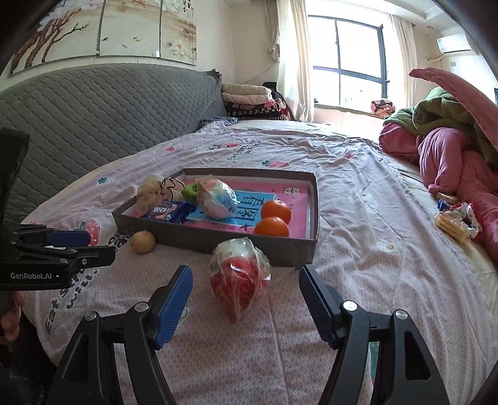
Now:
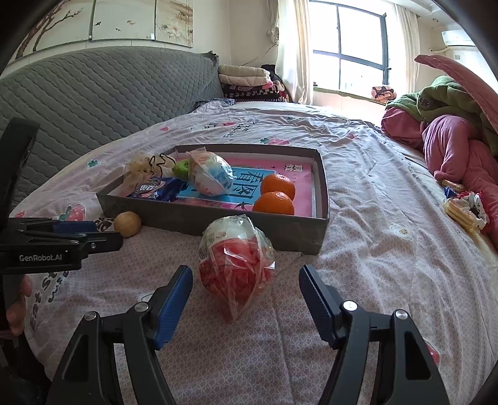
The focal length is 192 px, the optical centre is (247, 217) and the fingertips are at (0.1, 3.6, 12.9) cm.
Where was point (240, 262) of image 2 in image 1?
[243, 275]
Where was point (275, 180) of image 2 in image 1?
[273, 206]
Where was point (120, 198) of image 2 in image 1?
[136, 218]
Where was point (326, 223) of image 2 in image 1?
[315, 243]
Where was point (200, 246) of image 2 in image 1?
[211, 262]
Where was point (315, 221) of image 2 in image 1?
[307, 242]
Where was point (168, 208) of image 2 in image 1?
[181, 230]
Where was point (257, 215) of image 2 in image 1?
[257, 237]
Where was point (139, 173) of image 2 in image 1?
[151, 195]
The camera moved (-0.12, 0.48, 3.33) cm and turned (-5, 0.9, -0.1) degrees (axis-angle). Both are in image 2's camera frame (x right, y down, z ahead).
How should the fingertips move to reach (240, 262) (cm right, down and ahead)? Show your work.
Same point in image 1: (243, 275)
Lens distortion: small
Without the rotation = (243, 275) rotated by (5, -0.9, 0.1) degrees = (240, 257)
Disparity in y = 257 - 262 = -5 px, too small to triangulate
Depth ≈ 10.4 cm
Right of the camera = (x - centre x) · depth / focal length = (240 - 247) · 10.4 / 192 = -0.4 cm
Down from the camera = (y - centre y) · depth / focal length = (262 - 217) · 10.4 / 192 = 2.4 cm
From the fingertips = (right, down, depth) - fingertips = (-0.4, 2.4, 10.4) - (0.1, 3.6, 12.9) = (-0.5, -1.2, -2.5) cm
Between the fingers? maybe
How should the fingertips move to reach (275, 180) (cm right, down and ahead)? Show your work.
Same point in image 1: (273, 206)
Lens distortion: small
Without the rotation = (273, 206) rotated by (5, -0.9, 0.1) degrees = (270, 189)
Disparity in y = 189 - 180 = 9 px, too small to triangulate
Depth ≈ 20.3 cm
Right of the camera = (x - centre x) · depth / focal length = (275 - 247) · 20.3 / 192 = 3.0 cm
Down from the camera = (y - centre y) · depth / focal length = (180 - 217) · 20.3 / 192 = -3.9 cm
From the fingertips = (right, down, depth) - fingertips = (3.0, -3.9, 20.3) - (0.1, 3.6, 12.9) = (2.9, -7.5, 7.4) cm
Between the fingers? no
